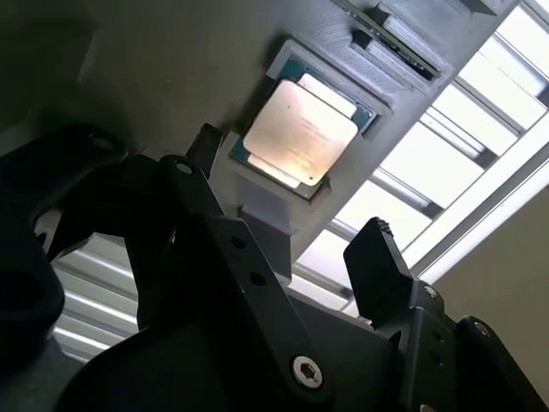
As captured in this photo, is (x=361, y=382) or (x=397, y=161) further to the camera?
(x=397, y=161)

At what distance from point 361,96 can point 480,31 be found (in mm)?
57

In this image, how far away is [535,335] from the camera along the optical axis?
0.562m

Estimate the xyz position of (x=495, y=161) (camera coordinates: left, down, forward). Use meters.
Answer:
(-0.119, -0.024, 0.203)

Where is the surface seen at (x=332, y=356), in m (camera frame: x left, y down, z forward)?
(-0.012, 0.031, 0.078)

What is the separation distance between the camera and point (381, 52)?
0.143 m

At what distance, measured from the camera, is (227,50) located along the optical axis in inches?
6.55

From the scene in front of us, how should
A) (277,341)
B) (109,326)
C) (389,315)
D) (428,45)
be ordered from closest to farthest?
(277,341) → (389,315) → (428,45) → (109,326)

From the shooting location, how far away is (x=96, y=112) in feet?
0.596

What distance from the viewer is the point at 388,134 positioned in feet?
0.605

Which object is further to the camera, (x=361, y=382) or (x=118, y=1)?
(x=118, y=1)

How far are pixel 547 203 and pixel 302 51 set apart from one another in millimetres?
408

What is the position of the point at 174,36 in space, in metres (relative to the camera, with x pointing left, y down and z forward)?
(0.043, -0.073, 0.163)

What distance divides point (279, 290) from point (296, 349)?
1.4 cm

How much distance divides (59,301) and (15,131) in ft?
0.548

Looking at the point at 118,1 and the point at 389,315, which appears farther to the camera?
the point at 118,1

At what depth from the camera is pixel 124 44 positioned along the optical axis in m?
0.165

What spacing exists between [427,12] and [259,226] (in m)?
0.128

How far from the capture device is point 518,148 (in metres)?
0.198

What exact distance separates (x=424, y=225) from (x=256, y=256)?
0.170 metres

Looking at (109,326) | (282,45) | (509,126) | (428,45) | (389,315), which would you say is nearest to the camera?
(389,315)

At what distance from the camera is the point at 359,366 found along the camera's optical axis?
7.9 cm

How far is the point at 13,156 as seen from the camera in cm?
8.1
